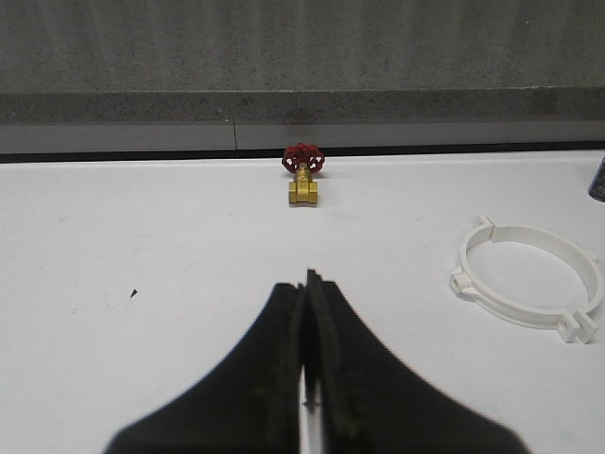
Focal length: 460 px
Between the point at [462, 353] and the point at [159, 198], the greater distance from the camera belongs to the point at [159, 198].
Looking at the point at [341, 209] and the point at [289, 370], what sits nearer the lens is the point at [289, 370].
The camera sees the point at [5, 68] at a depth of 60.8 cm.
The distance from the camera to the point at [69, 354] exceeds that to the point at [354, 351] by 30.1 cm.
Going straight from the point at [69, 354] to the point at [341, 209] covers 30.7 cm.
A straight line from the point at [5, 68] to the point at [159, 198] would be 28.0 cm long.
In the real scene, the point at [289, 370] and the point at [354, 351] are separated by 1.3 cm, point to point.
